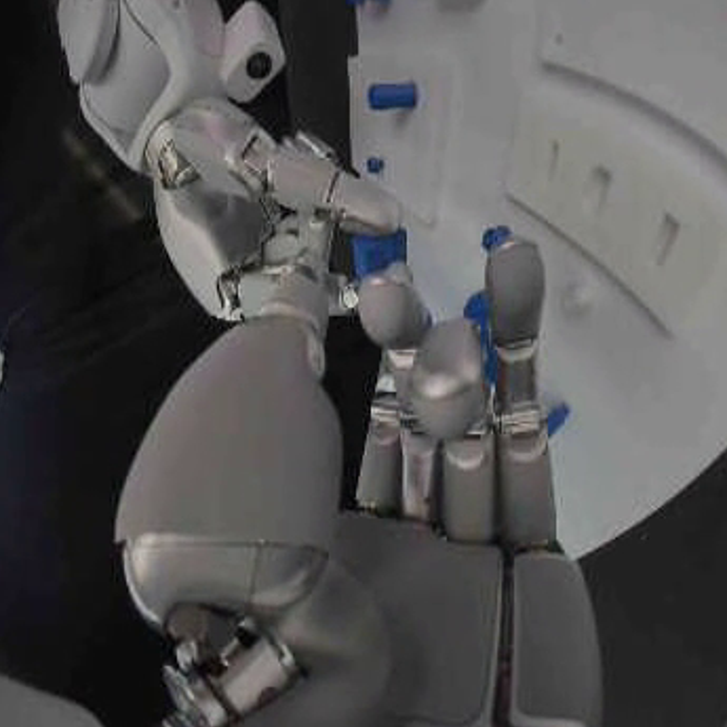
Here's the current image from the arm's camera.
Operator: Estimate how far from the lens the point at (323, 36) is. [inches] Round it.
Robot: 10
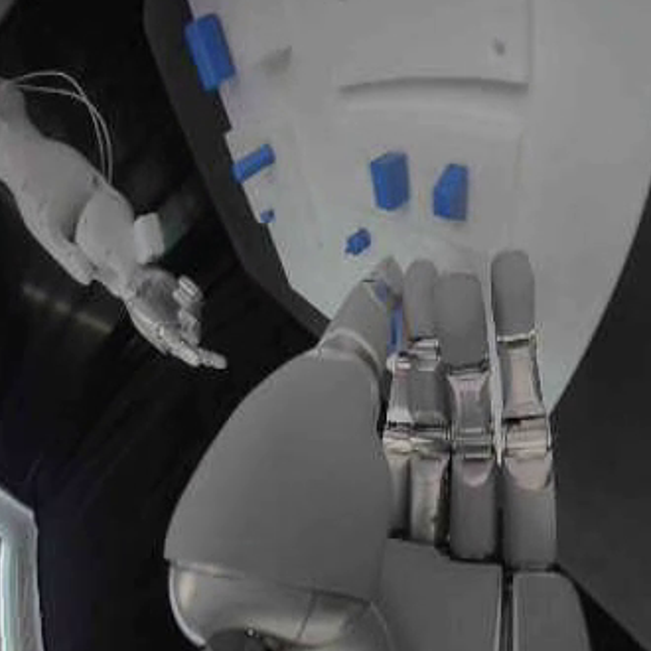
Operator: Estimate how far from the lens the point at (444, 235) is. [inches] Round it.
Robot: 6
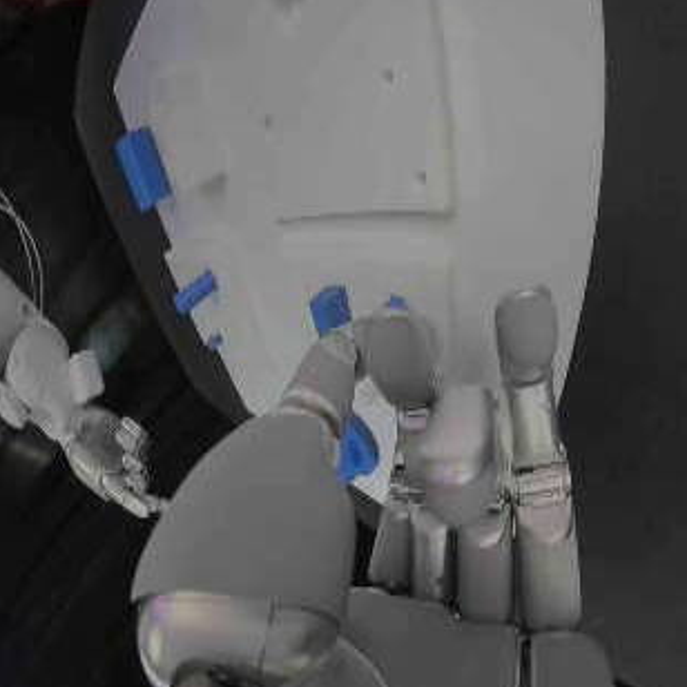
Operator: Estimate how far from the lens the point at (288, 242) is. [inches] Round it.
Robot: 7
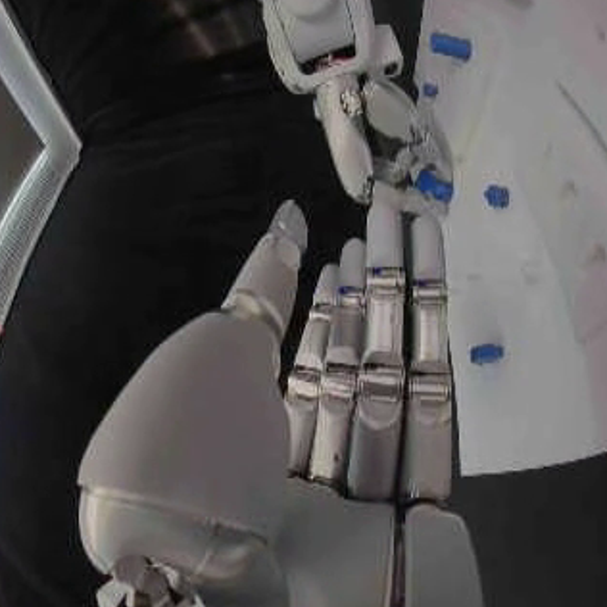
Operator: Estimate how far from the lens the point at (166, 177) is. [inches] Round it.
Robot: 39
